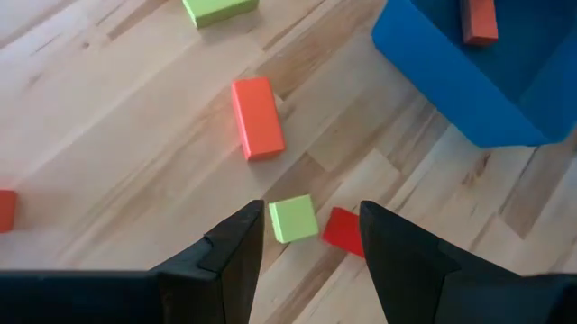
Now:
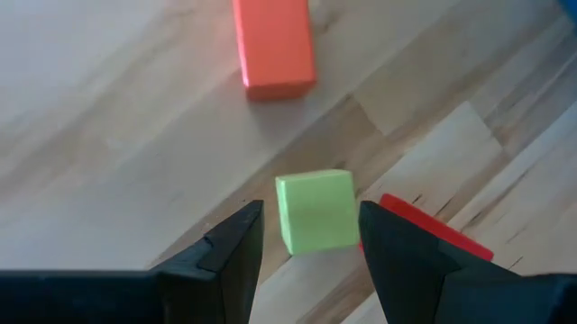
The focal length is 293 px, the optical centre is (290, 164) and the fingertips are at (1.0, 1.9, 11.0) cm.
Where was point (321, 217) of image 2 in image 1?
[297, 221]
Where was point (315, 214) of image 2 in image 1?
[294, 219]
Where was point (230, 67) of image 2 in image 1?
[235, 145]
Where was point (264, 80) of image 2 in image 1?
[258, 150]
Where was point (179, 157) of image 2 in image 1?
[210, 200]
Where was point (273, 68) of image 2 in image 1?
[261, 142]
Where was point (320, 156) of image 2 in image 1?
[293, 189]
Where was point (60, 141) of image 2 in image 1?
[141, 196]
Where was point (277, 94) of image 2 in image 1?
[264, 157]
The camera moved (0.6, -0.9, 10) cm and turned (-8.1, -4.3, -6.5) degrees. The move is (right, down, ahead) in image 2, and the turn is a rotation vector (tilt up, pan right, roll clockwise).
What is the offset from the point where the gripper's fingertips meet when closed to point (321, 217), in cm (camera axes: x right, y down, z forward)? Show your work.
Same point in image 1: (297, 221)
Lens distortion: small
Without the rotation = (297, 221) rotated by (8.1, 4.3, 6.5) degrees = (315, 181)
Parallax in y = 181 - 217 = -36 px
Pixels from centre = 181 - 164 = 17 px
Depth = (focal length * move down - pixels from centre * move ahead) / parallax = (293 * (-0.9) - 17 * 10) / (-36) = (-263.7 - 170) / (-36) = -433.7 / (-36) = 12.0 cm
Right of the camera = (x - centre x) * depth / focal length = (321 - 290) * 12.0 / 293 = 1.3 cm
Down from the camera = (y - centre y) * depth / focal length = (217 - 164) * 12.0 / 293 = 2.2 cm
Offset = (right, down, depth) - fingertips = (1.3, 2.2, 12.0) - (1.0, 1.9, 11.0) = (0.3, 0.3, 1.0) cm
Between the fingers? maybe
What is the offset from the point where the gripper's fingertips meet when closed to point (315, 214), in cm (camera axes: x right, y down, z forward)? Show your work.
Same point in image 1: (294, 219)
Lens distortion: small
Without the rotation = (294, 219) rotated by (8.1, 4.3, 6.5) degrees = (312, 178)
Parallax in y = 178 - 214 = -36 px
Pixels from centre = 178 - 164 = 14 px
Depth = (focal length * move down - pixels from centre * move ahead) / parallax = (293 * (-0.9) - 14 * 10) / (-36) = (-263.7 - 140) / (-36) = -403.7 / (-36) = 11.2 cm
Right of the camera = (x - centre x) * depth / focal length = (315 - 290) * 11.2 / 293 = 1.0 cm
Down from the camera = (y - centre y) * depth / focal length = (214 - 164) * 11.2 / 293 = 1.9 cm
Offset = (right, down, depth) - fingertips = (1.0, 1.9, 11.2) - (1.0, 1.9, 11.0) = (0.0, 0.0, 0.2) cm
Between the fingers? yes
